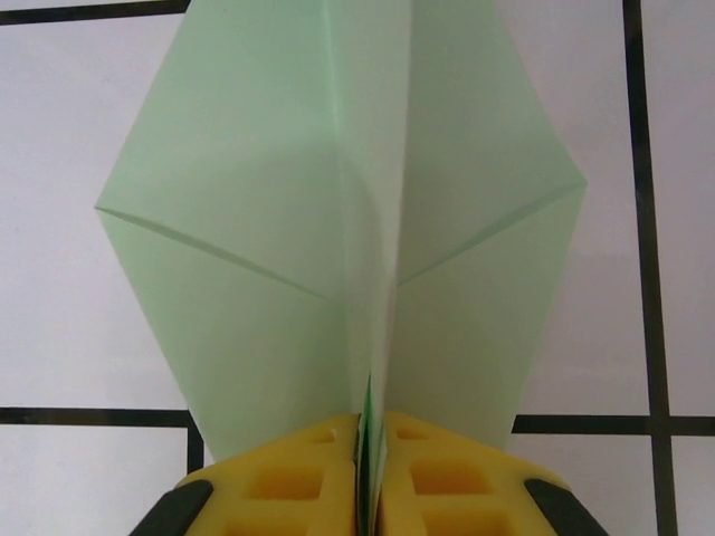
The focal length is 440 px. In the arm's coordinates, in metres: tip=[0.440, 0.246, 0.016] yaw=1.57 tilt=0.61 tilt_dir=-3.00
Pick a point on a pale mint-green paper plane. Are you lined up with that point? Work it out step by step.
Pale mint-green paper plane: at (336, 223)
Going straight down, the gripper lands at: (367, 433)
Gap right in the image ≈ -0.006 m
Gap up in the image ≈ 0.046 m
Image right, in the arm's axes = (cos(yaw), sin(yaw)) = (cos(1.57), sin(1.57)) = (0.001, 1.000)
Image up, in the arm's axes = (-sin(yaw), cos(yaw)) = (-1.000, 0.001)
Move = gap right × image right + gap up × image up = -0.006 × (0.001, 1.000) + 0.046 × (-1.000, 0.001) = (-0.046, -0.006) m
Target = tip + move = (0.440, 0.246) + (-0.046, -0.006) = (0.394, 0.240) m
Length of the move = √((-0.046)² + (-0.006)²) = 0.046 m
Lined up (within 0.02 m)? 0.046 ≥ 0.02, so no
